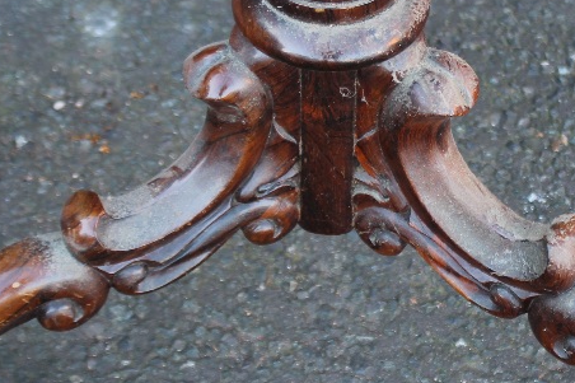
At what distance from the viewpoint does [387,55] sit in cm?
118

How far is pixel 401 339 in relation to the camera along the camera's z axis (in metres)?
1.64

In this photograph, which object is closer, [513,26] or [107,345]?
[107,345]

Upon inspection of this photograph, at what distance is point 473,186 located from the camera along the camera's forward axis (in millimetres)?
1324

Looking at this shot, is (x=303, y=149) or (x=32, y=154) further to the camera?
(x=32, y=154)

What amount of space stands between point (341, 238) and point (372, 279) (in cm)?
8

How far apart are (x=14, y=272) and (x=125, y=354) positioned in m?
0.36

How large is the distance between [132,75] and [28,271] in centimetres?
71

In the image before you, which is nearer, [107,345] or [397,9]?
[397,9]

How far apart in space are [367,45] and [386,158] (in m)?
0.16

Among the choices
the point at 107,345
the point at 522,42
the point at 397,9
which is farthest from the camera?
the point at 522,42

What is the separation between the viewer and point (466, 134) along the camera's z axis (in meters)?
1.87

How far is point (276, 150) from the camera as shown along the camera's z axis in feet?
4.31

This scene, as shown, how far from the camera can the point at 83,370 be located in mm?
1607

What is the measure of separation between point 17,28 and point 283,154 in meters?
0.85

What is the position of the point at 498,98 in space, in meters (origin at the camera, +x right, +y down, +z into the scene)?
(0.32, -0.14, 1.91)

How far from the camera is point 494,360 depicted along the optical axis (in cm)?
160

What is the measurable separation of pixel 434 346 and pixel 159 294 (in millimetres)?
365

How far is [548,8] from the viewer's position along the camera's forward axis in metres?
2.05

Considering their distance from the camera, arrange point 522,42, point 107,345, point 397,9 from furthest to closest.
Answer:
point 522,42, point 107,345, point 397,9

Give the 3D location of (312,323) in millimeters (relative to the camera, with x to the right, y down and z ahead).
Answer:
(32, 170, 1657)

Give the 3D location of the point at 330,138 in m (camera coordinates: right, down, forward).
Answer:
(0.04, -0.05, 1.28)

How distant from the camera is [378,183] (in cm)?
132
